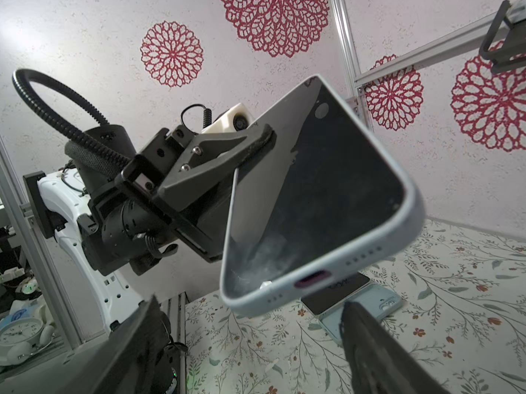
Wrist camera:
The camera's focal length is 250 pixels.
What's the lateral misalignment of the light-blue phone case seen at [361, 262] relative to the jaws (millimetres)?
right by 29 millimetres

